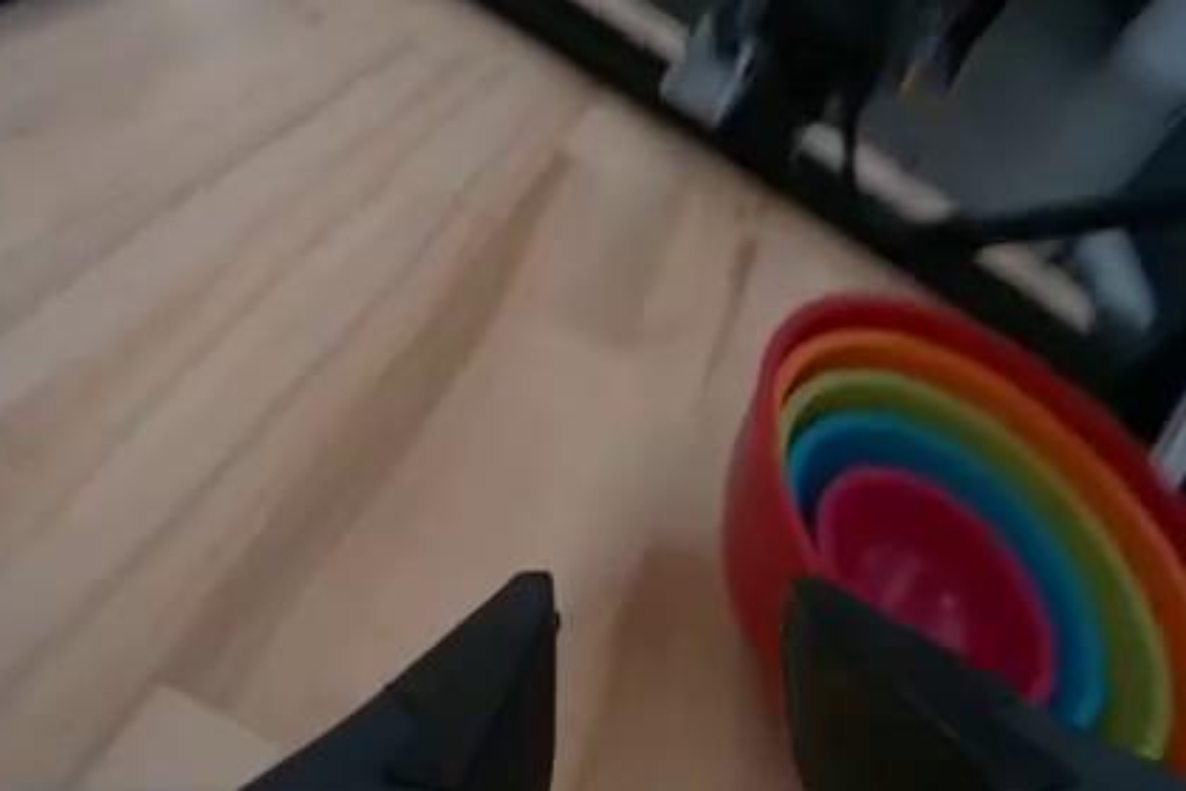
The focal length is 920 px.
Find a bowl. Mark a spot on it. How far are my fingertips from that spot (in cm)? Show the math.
Where the fingertips would meet: pixel (690, 624), depth ≈ 11.0 cm
Bowl: pixel (916, 555), depth ≈ 40.6 cm
Forward = object depth - fingertip depth = 40.6 - 11.0 = 29.6 cm
Right of the fingertips ≈ 12.8 cm
Down from the fingertips ≈ 2.1 cm
Total distance = √(forward² + right² + down²) = √(29.6² + 12.8² + 2.1²) = 32.3 cm
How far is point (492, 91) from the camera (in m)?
0.587
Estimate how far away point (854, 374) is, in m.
0.403
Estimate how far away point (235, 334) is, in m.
0.373
